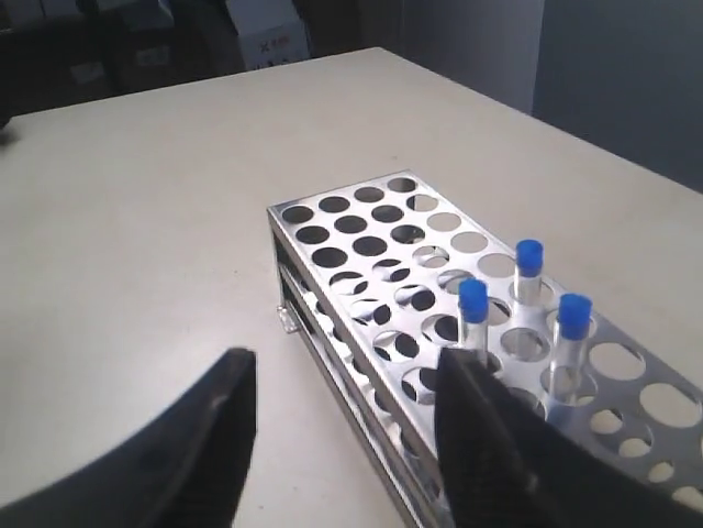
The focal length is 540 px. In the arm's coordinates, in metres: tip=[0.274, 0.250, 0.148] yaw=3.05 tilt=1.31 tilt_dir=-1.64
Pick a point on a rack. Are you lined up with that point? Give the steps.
Rack: at (352, 220)
Going straight down, the gripper lands: below the picture
Error right in the picture ≈ -0.003 m
Error up in the picture ≈ 0.209 m
Picture right, in the arm's axes = (cos(yaw), sin(yaw)) = (cos(3.05), sin(3.05)) = (-0.996, 0.091)
Picture up, in the arm's axes = (-sin(yaw), cos(yaw)) = (-0.091, -0.996)
Move = error right * picture right + error up * picture up = -0.003 * (-0.996, 0.091) + 0.209 * (-0.091, -0.996) = (-0.016, -0.208) m
Goal = tip + move = (0.274, 0.250) + (-0.016, -0.208) = (0.258, 0.042) m
Length of the move = sqrt((-0.016)^2 + (-0.208)^2) = 0.209 m
Lined up (within 0.02 m)? 0.209 >= 0.02, so no
